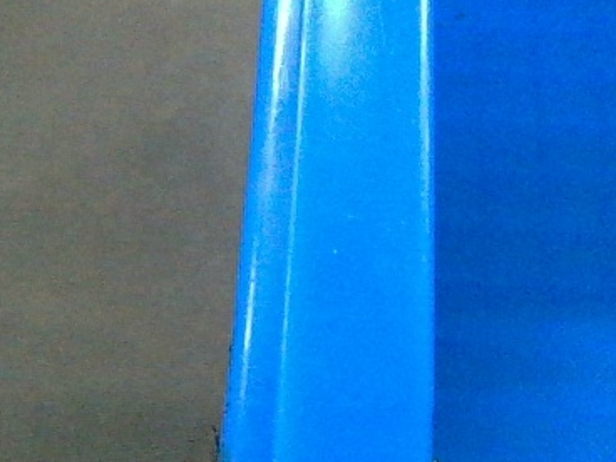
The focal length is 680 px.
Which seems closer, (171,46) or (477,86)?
(477,86)

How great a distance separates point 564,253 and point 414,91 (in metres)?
0.191

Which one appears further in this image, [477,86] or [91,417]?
[91,417]

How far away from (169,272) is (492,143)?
0.888 ft

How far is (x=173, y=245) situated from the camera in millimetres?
490

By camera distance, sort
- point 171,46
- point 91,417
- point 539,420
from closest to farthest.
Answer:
point 539,420, point 91,417, point 171,46

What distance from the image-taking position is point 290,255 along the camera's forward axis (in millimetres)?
71

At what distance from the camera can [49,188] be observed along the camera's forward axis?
1.753 feet

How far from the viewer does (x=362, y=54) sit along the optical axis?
8.0 cm

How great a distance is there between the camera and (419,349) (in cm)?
6.7

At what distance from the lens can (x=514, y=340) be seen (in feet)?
0.779

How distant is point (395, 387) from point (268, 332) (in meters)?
0.014

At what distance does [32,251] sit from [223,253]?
0.142 m

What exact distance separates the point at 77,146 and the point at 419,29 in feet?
1.770

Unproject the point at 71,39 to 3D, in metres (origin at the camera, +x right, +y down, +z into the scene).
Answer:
(-0.246, -0.198, 0.701)

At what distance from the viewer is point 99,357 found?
1.359 feet

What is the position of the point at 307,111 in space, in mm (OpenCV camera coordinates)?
(0, -13, 77)

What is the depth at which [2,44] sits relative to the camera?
0.691 meters

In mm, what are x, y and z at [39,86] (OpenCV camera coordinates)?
(-257, -139, 641)

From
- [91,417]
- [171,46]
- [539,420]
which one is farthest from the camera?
[171,46]

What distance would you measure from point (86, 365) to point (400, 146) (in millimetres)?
378

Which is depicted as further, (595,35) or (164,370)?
(164,370)

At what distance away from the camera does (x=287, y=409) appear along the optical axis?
6.5cm
